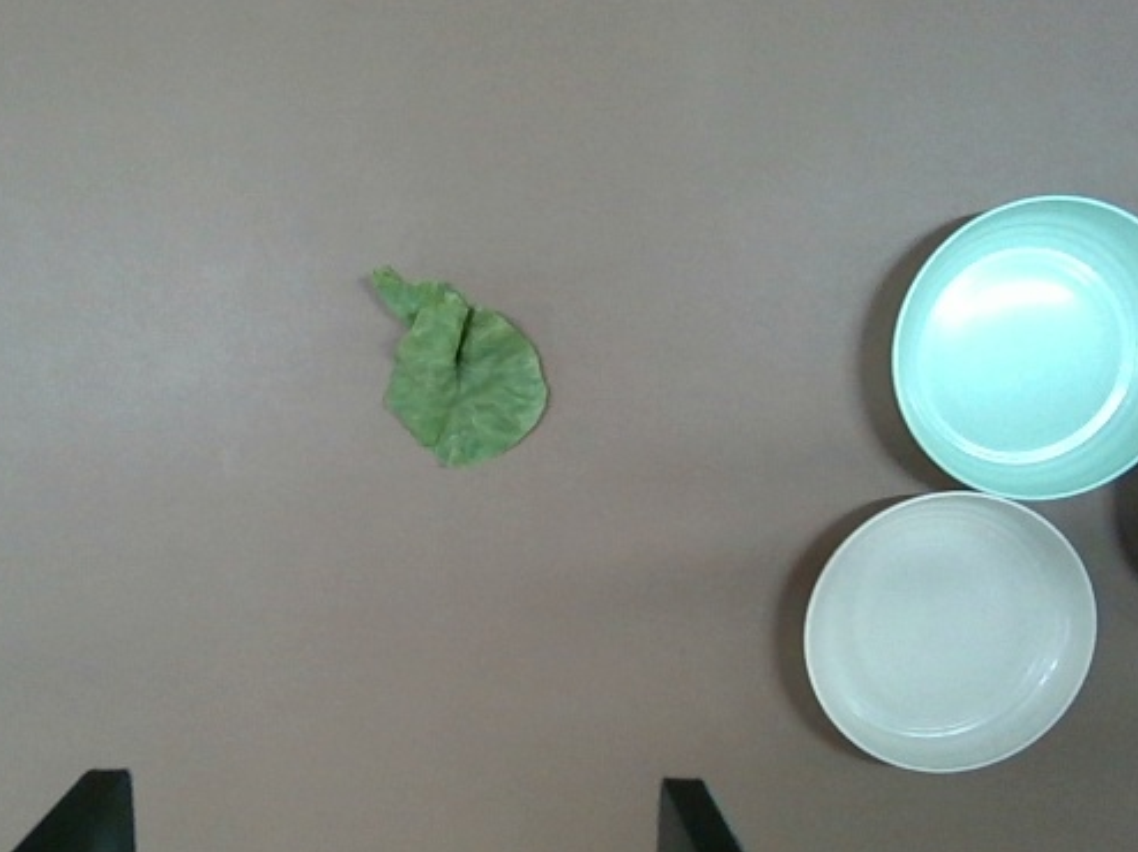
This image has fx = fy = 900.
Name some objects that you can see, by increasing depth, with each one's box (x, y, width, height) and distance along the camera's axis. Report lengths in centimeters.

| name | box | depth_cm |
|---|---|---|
| green leaf | [373, 267, 175, 200] | 61.0 |
| white plate | [804, 490, 293, 281] | 62.2 |

